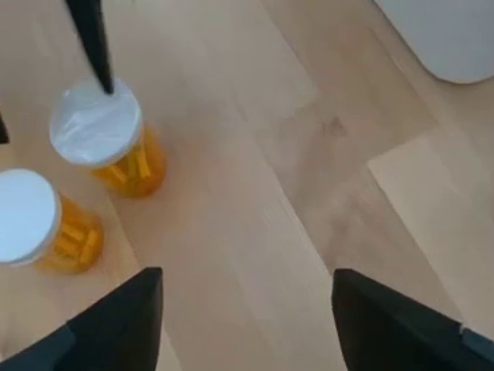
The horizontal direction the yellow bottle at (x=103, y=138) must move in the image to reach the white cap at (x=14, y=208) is left.
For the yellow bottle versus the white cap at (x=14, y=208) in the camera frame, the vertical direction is up.
